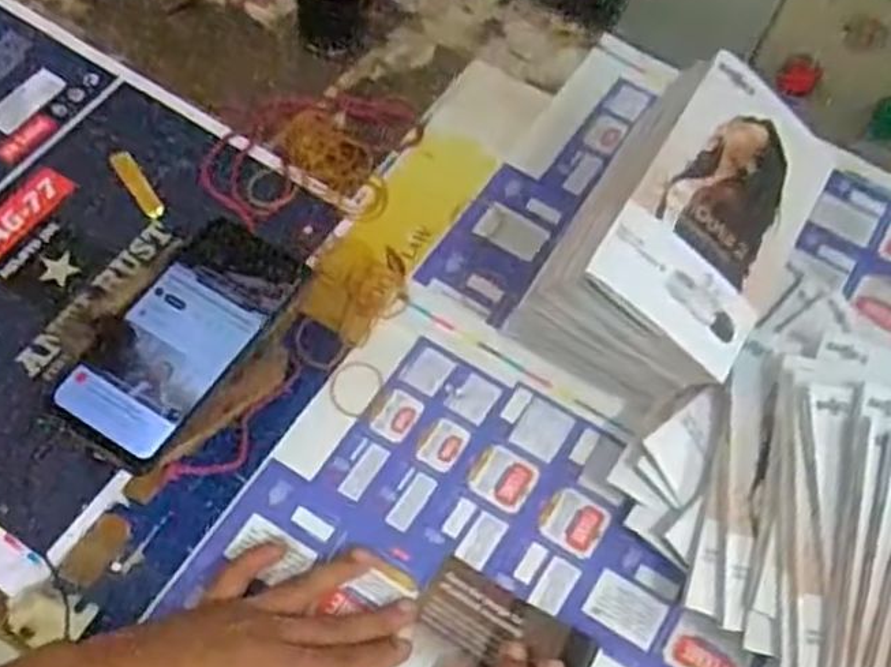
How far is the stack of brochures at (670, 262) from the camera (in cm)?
54.6
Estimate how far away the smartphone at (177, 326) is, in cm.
51.6
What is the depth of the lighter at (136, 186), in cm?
61.6
